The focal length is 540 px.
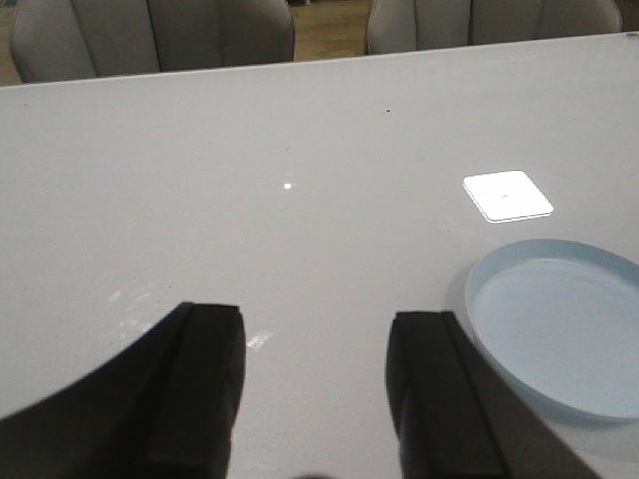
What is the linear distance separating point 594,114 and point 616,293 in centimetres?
33.7

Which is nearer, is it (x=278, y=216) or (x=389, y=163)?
(x=278, y=216)

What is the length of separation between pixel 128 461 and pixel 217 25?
106.2cm

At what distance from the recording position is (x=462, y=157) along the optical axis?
64.8 cm

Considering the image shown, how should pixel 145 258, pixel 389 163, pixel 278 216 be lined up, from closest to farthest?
pixel 145 258
pixel 278 216
pixel 389 163

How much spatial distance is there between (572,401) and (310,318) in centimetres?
20.9

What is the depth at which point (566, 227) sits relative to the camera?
549mm

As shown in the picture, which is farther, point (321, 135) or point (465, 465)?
point (321, 135)

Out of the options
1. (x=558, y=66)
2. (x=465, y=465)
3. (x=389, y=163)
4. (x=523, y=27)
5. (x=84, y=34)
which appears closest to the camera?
(x=465, y=465)

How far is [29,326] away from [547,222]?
496 mm

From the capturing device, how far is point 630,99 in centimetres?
74.7

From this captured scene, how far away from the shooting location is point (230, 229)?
55.7cm

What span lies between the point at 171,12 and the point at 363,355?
84.3 centimetres

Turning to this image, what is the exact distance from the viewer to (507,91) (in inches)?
30.46

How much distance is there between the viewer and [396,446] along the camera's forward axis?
0.378 m

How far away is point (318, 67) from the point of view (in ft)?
2.755

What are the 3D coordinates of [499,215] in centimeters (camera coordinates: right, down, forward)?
(18.8, -2.5, 56.5)

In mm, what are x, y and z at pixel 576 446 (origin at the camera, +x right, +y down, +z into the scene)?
(177, 142, 380)

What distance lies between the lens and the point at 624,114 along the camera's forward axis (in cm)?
71.8

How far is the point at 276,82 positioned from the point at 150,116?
19.3cm

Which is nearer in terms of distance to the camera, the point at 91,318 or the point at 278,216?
the point at 91,318

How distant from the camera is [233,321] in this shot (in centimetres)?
10.9

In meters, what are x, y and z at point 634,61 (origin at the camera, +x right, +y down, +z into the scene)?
(0.492, -0.279, 0.843)
